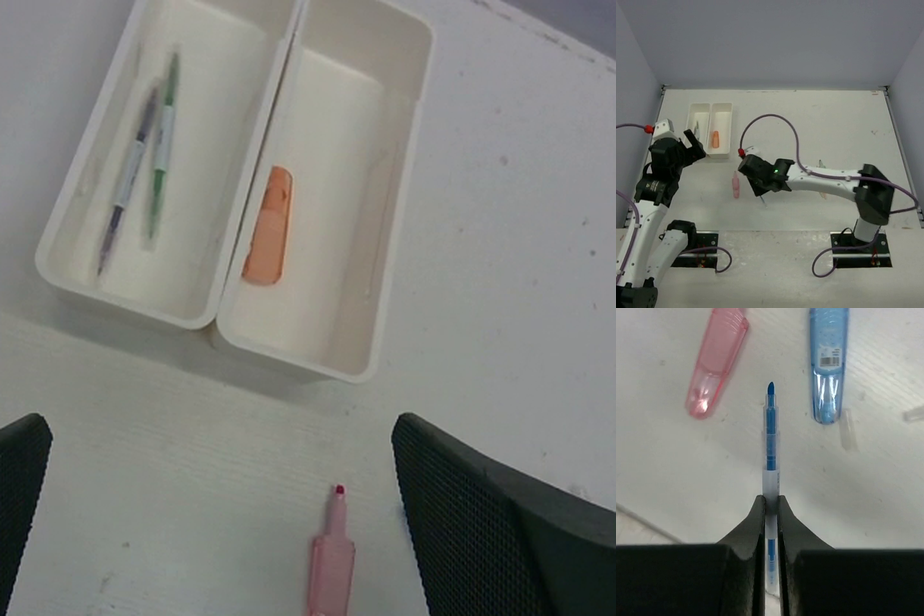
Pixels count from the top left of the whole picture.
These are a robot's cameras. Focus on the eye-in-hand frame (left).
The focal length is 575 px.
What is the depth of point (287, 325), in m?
0.385
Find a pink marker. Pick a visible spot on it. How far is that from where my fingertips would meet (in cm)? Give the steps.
Where the fingertips would meet: at (214, 451), depth ~ 14.8 cm
Pink marker: at (329, 597), depth ~ 34.8 cm
Ahead = object depth - fingertip depth = 34.8 - 14.8 = 20.0 cm
Right of the fingertips ~ 5.9 cm
Down from the fingertips ~ 12.2 cm
Distance = sqrt(ahead**2 + right**2 + down**2) = sqrt(20.0**2 + 5.9**2 + 12.2**2) = 24.2 cm
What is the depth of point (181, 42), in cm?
40.5
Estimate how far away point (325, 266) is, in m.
0.401
